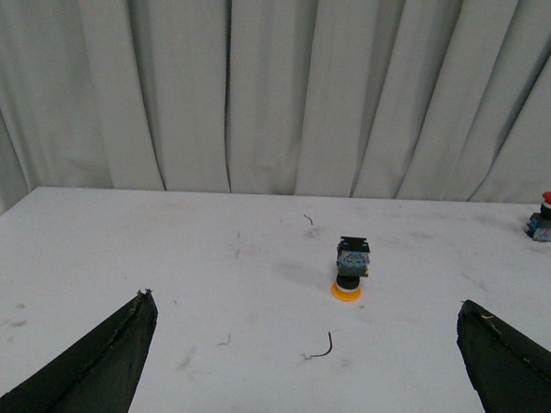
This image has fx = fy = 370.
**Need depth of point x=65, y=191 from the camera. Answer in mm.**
688 millimetres.

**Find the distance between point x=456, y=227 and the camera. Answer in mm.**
638 millimetres.

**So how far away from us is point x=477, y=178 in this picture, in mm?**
685 millimetres.

